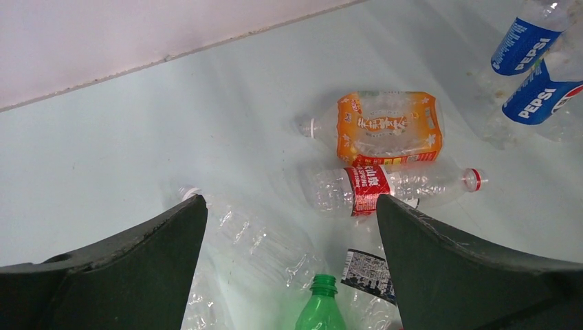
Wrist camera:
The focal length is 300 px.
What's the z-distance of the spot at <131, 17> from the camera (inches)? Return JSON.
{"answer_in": 20.1}
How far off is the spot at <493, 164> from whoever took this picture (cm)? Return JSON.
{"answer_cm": 43.8}
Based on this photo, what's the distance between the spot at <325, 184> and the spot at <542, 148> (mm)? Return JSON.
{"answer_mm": 353}
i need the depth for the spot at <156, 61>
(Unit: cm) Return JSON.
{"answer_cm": 59.2}
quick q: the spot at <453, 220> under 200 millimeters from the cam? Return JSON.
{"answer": false}
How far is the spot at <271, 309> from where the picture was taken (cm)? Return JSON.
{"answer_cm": 35.3}
